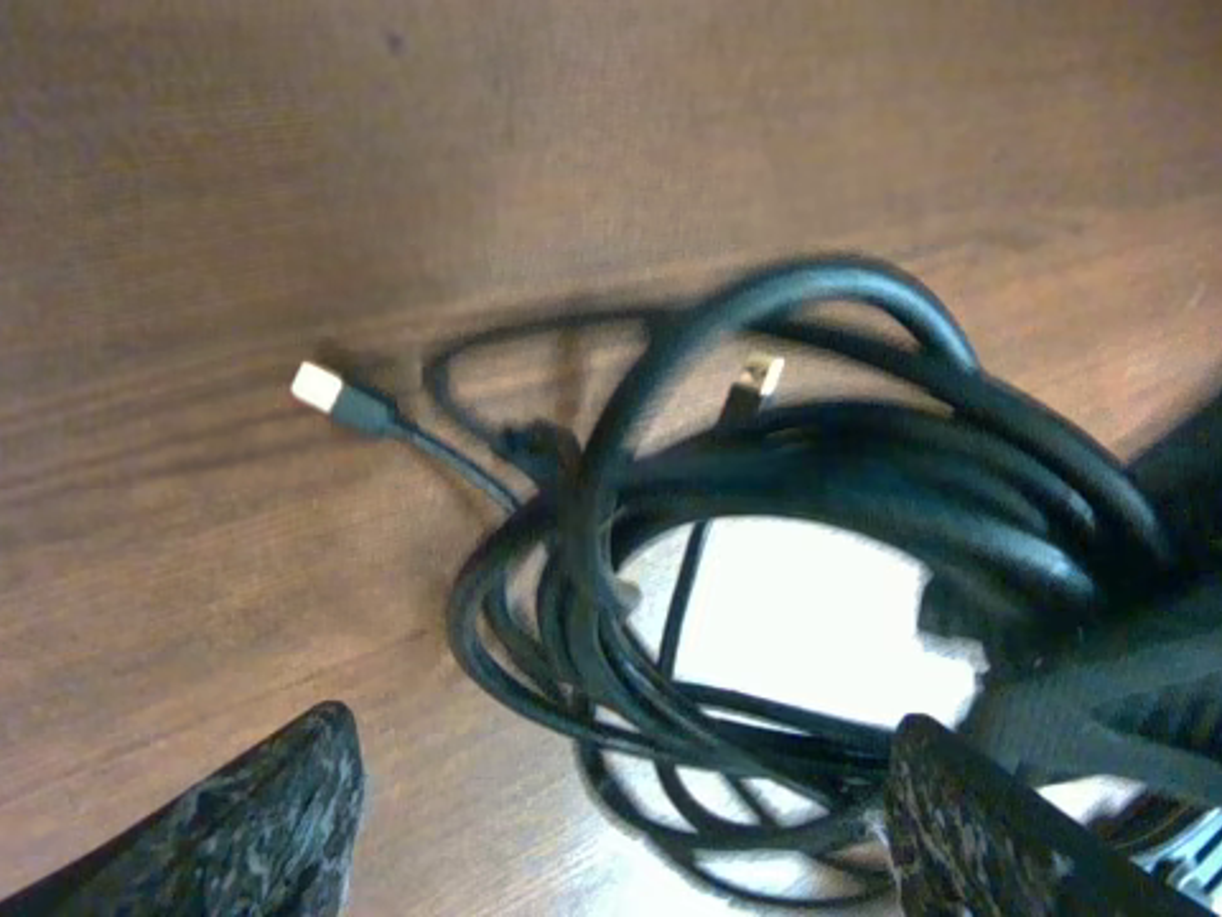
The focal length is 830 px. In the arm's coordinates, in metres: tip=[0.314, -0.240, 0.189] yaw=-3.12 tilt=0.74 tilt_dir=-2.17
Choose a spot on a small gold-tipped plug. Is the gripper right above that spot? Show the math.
Small gold-tipped plug: at (322, 390)
Spot straight below the gripper: (352, 625)
Offset right in the image ≈ -0.013 m
Offset up in the image ≈ 0.075 m
Image right, in the arm's axes = (cos(yaw), sin(yaw)) = (cos(-3.12), sin(-3.12)) = (-1.000, -0.022)
Image up, in the arm's axes = (-sin(yaw), cos(yaw)) = (0.022, -1.000)
Move = offset right × image right + offset up × image up = -0.013 × (-1.000, -0.022) + 0.075 × (0.022, -1.000) = (0.015, -0.075) m
Goal = tip + move = (0.314, -0.240) + (0.015, -0.075) = (0.329, -0.315) m
Length of the move = √(0.015² + (-0.075)²) = 0.076 m
Lined up (within 0.02 m)? 0.076 ≥ 0.02, so no
